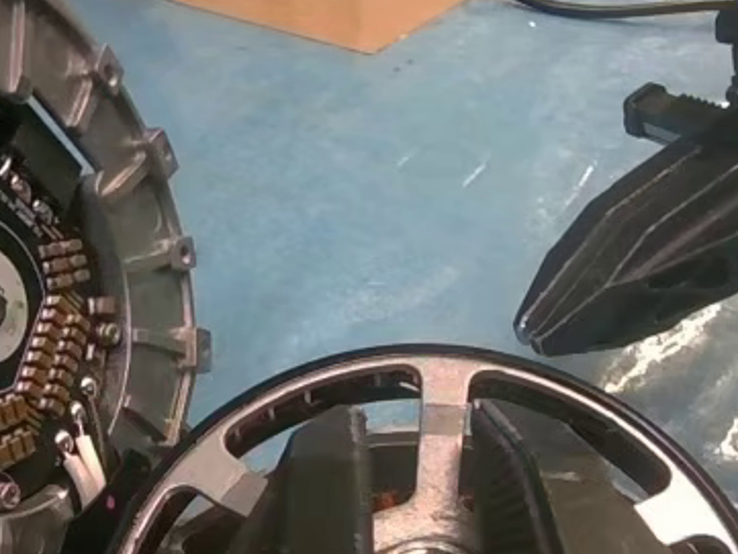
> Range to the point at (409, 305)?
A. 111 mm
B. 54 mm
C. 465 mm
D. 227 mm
D
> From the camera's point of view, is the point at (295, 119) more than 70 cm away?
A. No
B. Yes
A
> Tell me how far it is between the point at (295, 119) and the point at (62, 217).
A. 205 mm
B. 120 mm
A
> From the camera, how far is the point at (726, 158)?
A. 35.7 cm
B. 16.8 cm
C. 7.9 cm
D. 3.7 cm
B
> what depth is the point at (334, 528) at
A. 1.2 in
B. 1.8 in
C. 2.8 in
C
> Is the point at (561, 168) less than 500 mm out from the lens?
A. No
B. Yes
B
